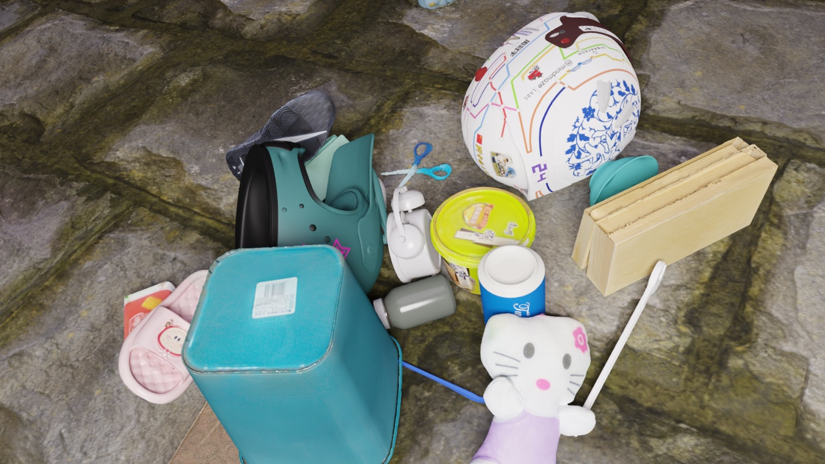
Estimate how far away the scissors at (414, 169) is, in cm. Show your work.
Edges: (384, 175), (426, 142)
Actual span parallel to the image plane ≈ 9.4 cm
Span in the image = √((426 − 384)² + (175 − 142)²) = 53 px
Focal length ≈ 590 px
Depth = focal length × actual span ÷ span in the image = 590 × 9.4 ÷ 53 = 104.6 cm
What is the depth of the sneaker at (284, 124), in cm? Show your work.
Edges: (237, 178), (331, 99)
Actual span parallel to the image plane ≈ 22.2 cm
Span in the image = √((331 − 237)² + (178 − 99)²) = 123 px
Depth = focal length × actual span ÷ span in the image = 590 × 22.2 ÷ 123 = 106.5 cm
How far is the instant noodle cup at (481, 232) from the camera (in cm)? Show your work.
Edges: (448, 275), (526, 202)
Actual span parallel to the image plane ≈ 15.3 cm
Span in the image = √((526 − 448)² + (275 − 202)²) = 107 px
Depth = focal length × actual span ÷ span in the image = 590 × 15.3 ÷ 107 = 84.4 cm
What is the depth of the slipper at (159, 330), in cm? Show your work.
Edges: (189, 275), (170, 402)
Actual span parallel to the image plane ≈ 18.3 cm
Span in the image = √((189 − 170)² + (402 − 275)²) = 128 px
Depth = focal length × actual span ÷ span in the image = 590 × 18.3 ÷ 128 = 84.4 cm
